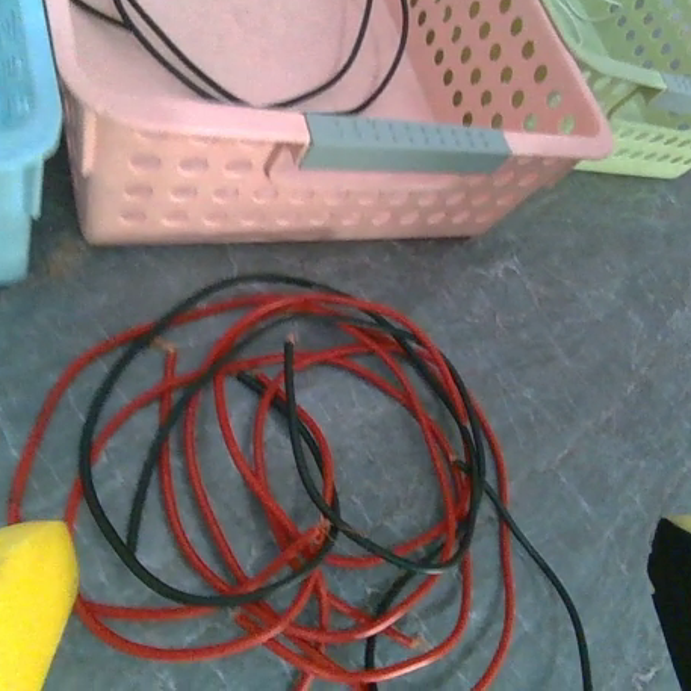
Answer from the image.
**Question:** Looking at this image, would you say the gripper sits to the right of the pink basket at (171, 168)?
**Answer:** Yes

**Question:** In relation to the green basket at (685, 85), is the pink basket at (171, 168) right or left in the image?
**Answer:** Left

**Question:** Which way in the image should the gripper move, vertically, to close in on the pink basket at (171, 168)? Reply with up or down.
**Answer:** Up

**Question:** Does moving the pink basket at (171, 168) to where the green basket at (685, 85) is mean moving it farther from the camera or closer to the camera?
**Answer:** Farther

